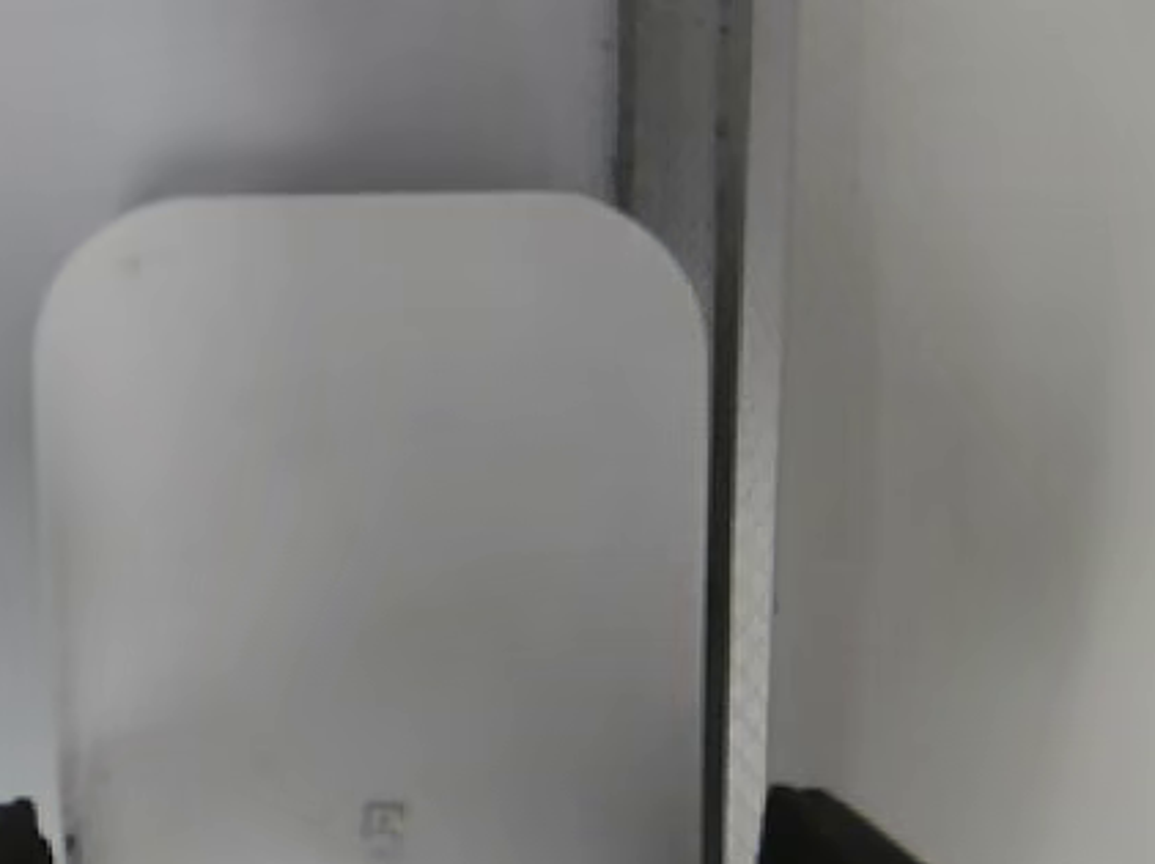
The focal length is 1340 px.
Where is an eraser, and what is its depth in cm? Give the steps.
Position in the image: (379, 744)
Edges: (61, 755), (698, 755)
Apparent size = 698 - 61 = 637 px
True size ≈ 6.3 cm
Depth = focal length * true size / apparent size = 1340 * 6.3 / 637 = 13.3 cm
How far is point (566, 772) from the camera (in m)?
0.13
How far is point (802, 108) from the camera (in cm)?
15.0
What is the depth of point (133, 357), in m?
0.13
